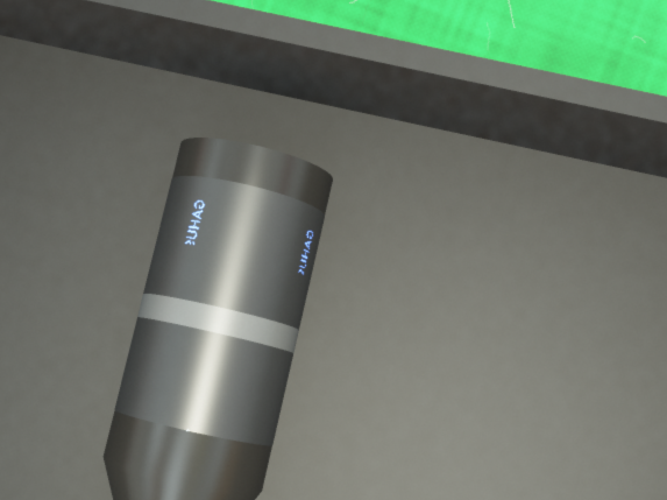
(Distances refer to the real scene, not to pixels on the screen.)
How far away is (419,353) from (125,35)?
17.5 centimetres

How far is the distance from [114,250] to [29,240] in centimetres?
3.6

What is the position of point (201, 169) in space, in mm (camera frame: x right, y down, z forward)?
(-49, -30, 396)

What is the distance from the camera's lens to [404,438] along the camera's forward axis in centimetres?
43.8

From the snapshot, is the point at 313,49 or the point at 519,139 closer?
the point at 313,49

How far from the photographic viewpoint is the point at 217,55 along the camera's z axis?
1.385 ft

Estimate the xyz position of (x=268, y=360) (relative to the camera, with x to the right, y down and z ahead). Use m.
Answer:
(-0.024, 0.041, 0.393)

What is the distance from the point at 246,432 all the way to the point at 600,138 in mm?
176

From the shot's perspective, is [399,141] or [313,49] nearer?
[313,49]

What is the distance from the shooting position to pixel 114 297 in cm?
44.7

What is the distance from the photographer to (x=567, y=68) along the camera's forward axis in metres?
0.46

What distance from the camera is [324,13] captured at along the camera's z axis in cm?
46.6

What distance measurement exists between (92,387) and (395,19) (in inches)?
7.98

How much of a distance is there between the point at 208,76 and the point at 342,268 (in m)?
0.10

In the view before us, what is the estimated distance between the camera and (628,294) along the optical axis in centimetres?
44.6

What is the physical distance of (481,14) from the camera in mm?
466

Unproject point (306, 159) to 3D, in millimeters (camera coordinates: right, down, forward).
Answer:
(-11, -39, 455)

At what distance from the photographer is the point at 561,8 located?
1.529ft

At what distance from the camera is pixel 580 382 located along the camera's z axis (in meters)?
0.44

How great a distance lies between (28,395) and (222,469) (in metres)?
0.11
